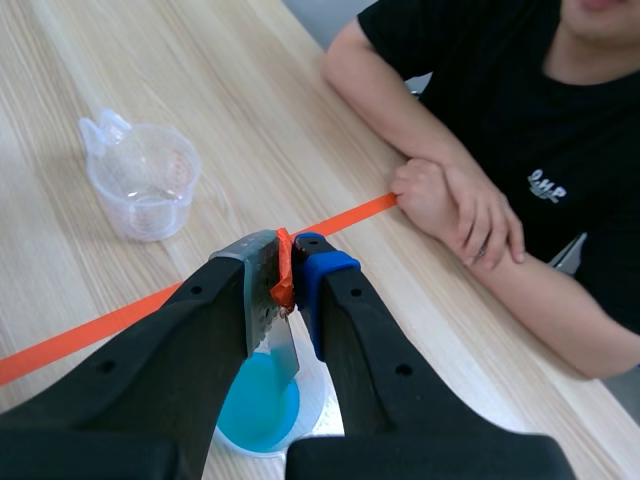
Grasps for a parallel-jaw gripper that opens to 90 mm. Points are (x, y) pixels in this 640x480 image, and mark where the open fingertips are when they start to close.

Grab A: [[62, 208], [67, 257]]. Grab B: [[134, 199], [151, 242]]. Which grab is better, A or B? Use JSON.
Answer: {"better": "B", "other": "misses"}

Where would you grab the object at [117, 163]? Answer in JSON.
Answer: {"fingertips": [[144, 199], [154, 243]]}

